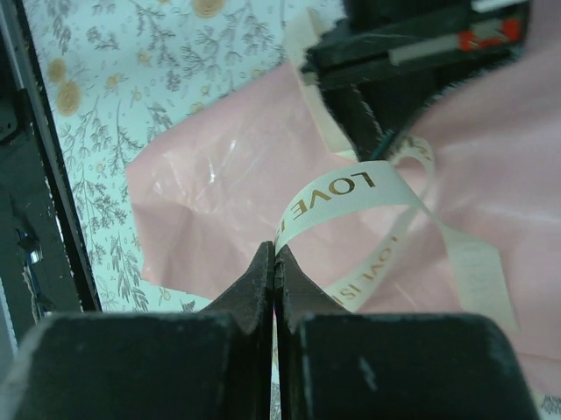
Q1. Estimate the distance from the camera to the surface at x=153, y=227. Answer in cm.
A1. 26.7 cm

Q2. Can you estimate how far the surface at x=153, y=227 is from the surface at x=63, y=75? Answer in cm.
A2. 26.3 cm

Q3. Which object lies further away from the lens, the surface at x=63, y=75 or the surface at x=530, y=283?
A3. The surface at x=63, y=75

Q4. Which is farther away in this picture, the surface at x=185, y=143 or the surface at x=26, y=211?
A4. The surface at x=26, y=211

